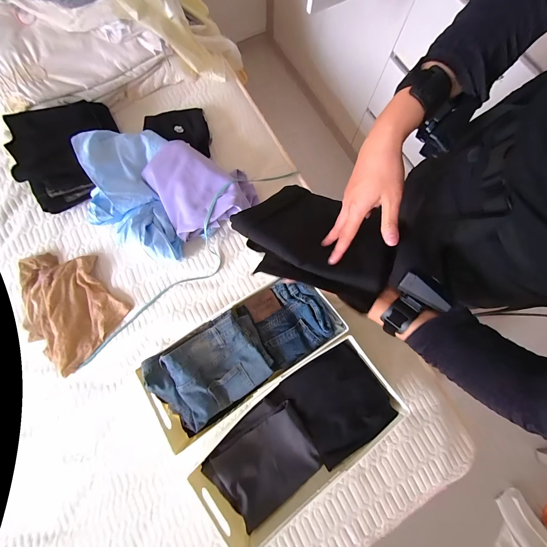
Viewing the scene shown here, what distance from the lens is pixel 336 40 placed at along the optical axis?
1.06 meters

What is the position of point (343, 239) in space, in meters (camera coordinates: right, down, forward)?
(0.097, -0.047, 0.354)

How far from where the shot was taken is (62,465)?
24.65 inches

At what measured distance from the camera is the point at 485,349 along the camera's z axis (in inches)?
12.13

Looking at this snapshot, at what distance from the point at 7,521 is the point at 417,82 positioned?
3.805ft

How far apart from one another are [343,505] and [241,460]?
280 mm

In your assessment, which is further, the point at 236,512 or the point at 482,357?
the point at 236,512

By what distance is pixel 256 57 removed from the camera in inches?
63.17

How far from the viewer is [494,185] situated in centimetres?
29.8

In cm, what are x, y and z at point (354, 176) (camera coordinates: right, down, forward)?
(10.2, -12.2, 32.1)

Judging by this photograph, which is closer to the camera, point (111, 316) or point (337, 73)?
point (111, 316)

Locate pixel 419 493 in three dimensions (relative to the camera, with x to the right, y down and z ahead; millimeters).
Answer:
(359, 539, 626)

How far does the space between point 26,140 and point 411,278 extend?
3.232 ft

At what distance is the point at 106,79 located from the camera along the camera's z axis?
76.1 centimetres

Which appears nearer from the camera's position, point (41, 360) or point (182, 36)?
point (41, 360)

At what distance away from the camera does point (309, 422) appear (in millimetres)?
579

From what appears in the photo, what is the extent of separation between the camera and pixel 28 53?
682mm

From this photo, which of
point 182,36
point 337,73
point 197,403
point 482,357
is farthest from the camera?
point 337,73

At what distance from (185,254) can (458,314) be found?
65.6 centimetres

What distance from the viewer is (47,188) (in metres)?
0.71

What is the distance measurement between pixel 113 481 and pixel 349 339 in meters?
0.67

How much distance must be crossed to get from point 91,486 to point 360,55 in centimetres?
177.6

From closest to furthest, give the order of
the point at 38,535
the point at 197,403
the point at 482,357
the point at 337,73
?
the point at 482,357
the point at 197,403
the point at 38,535
the point at 337,73
